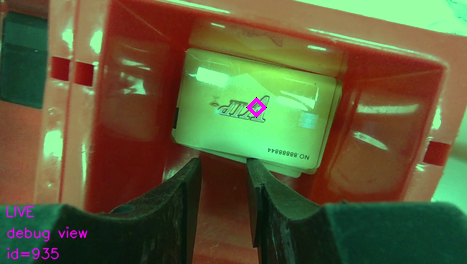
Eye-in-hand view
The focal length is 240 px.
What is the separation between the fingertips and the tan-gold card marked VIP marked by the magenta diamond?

Approx. 4.0 cm.

